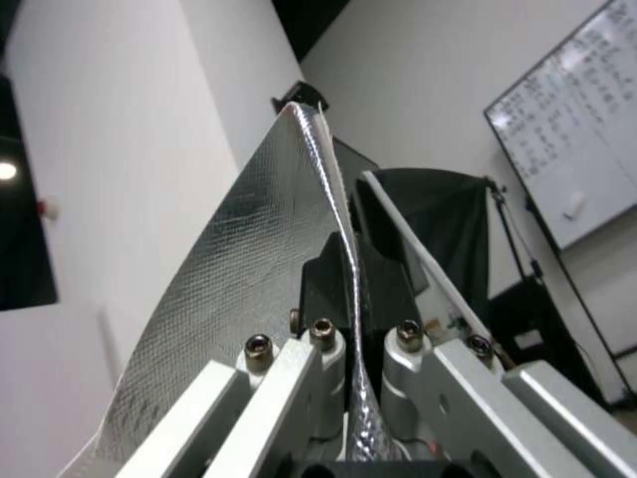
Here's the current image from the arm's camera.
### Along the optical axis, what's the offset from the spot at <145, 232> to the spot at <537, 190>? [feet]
2.7ft.

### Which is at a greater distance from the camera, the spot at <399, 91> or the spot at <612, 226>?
The spot at <399, 91>.

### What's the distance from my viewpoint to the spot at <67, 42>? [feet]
5.1ft.

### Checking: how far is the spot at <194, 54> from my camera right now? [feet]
3.8ft.

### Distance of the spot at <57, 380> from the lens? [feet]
3.9ft.

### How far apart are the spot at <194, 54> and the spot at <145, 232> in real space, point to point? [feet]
1.8ft.

